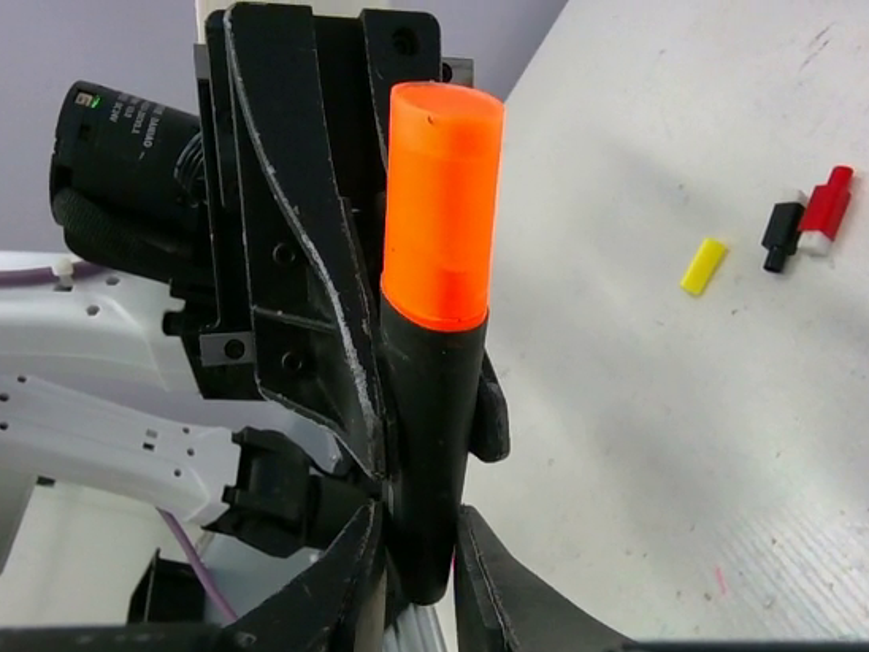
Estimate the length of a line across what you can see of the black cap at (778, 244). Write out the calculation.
Physical span ≈ 3.4 cm
Endpoints: (774, 271), (787, 202)
Span in pixels = sqrt((787 - 774)^2 + (271 - 202)^2) = 70 px
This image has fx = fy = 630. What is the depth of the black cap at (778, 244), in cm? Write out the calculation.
Distance = focal length * physical span / span in pixels = 630 * 3.4 / 70 = 30.6 cm
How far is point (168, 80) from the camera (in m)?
0.56
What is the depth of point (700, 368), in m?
0.33
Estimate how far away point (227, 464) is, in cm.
46.4
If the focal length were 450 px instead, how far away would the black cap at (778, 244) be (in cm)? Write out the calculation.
Distance = focal length * physical span / span in pixels = 450 * 3.4 / 70 = 21.9 cm
